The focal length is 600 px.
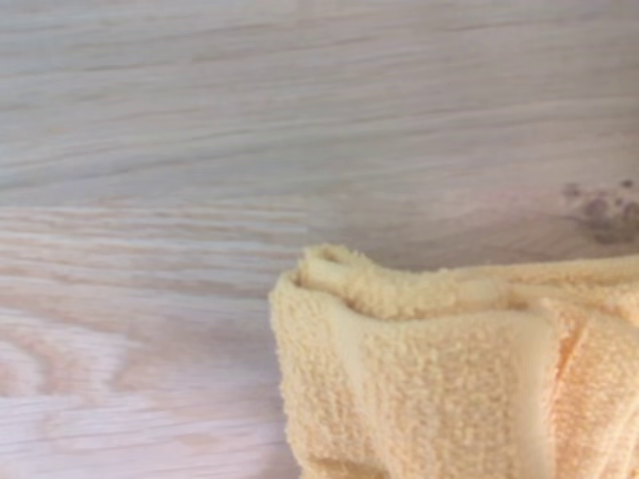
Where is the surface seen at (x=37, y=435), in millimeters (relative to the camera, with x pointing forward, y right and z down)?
(173, -83, 55)

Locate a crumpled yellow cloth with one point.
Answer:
(459, 379)

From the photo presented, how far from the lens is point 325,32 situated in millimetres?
176

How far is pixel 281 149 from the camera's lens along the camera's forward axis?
0.577ft

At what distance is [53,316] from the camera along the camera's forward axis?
173 mm

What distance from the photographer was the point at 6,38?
0.565 ft

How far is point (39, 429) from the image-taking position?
17.3cm

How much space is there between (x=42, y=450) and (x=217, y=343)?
5.8 cm

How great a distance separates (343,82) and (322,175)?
0.092 ft

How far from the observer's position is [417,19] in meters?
0.177

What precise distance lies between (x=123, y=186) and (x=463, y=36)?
0.109 m

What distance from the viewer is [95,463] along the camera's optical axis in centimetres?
17.3

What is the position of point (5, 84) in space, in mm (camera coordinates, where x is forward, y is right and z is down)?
(173, -92, -45)

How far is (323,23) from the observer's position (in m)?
0.176
